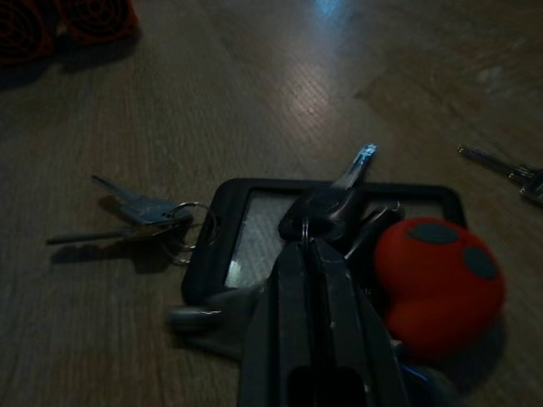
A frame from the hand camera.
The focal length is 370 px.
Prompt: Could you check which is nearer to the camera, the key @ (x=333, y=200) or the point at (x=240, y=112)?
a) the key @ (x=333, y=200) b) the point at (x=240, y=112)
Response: a

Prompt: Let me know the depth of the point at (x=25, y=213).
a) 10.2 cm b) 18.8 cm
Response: b

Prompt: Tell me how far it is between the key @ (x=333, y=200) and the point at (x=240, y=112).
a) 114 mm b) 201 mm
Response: a

